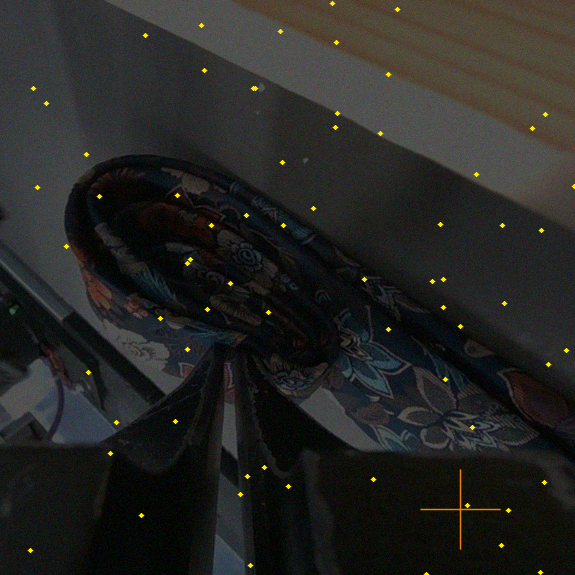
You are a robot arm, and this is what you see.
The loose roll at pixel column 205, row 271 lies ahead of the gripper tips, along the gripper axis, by 19 mm.
